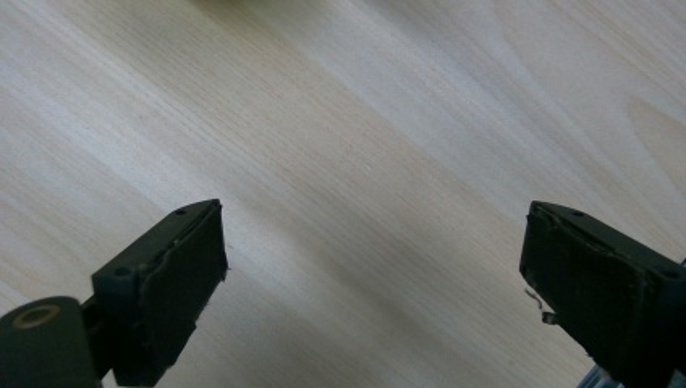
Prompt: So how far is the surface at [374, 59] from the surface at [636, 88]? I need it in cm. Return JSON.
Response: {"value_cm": 10.5}

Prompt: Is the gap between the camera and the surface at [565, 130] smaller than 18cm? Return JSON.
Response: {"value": true}

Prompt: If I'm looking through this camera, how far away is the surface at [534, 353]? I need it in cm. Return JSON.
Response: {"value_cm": 14.9}

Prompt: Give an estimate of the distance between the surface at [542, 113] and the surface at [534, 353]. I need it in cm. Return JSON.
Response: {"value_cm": 10.1}

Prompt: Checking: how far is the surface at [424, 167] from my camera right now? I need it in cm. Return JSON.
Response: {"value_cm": 14.2}

